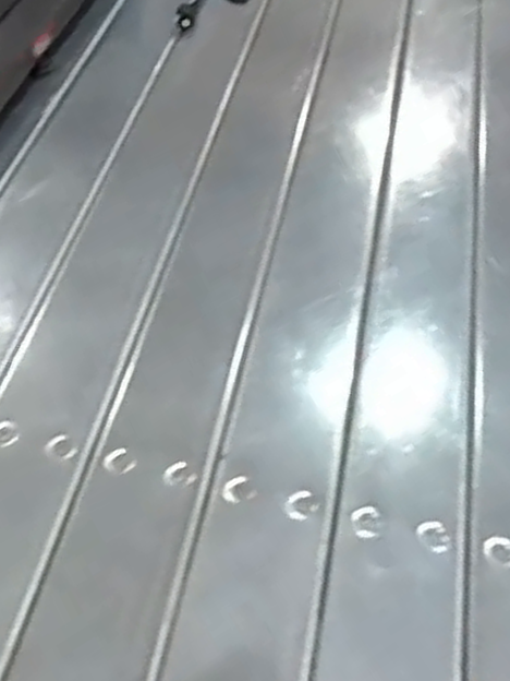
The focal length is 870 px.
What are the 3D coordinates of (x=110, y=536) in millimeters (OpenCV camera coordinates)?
(-110, 147, 679)

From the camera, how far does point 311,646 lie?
64.0cm

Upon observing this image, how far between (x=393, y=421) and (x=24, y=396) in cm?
31.9

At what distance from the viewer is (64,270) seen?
0.86 m

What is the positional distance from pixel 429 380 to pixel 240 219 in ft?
0.91

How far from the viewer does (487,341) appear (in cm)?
86.4

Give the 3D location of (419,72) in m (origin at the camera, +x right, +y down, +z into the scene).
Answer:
(0.224, -0.364, 1.170)

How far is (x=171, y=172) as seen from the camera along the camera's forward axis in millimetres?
997

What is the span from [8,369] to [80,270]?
0.473 ft

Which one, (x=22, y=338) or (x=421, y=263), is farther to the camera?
(x=421, y=263)

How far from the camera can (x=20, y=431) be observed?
0.74 metres

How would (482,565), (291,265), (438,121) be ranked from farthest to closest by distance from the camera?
(438,121) > (291,265) > (482,565)

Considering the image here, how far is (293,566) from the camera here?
67.0cm

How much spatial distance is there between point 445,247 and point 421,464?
0.26 meters

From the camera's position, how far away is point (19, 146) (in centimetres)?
101.5

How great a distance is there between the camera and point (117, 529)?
681 millimetres

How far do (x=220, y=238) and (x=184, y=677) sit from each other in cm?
45.2

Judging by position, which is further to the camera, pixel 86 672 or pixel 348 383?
pixel 348 383

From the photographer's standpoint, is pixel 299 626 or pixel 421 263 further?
pixel 421 263

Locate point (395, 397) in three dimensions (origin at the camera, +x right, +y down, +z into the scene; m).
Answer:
(0.122, 0.049, 0.790)

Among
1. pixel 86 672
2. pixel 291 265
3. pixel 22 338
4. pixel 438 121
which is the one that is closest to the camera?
pixel 86 672

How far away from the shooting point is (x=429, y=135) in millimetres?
1084

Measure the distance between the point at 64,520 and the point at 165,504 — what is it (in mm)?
79
